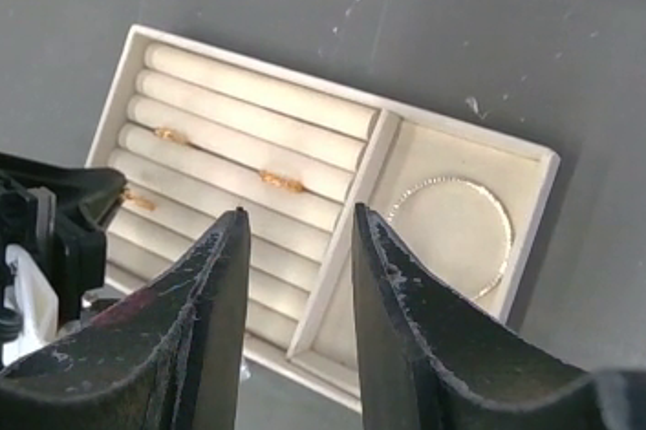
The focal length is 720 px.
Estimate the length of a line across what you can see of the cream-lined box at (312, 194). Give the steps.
Actual span ~ 13.5 cm
Opposite edges: (262, 363), (345, 86)
Span in pixels = sqrt((345 - 262)**2 + (363 - 86)**2) = 289 px
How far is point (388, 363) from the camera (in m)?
0.084
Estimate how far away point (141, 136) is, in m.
0.390
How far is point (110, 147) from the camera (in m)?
0.393
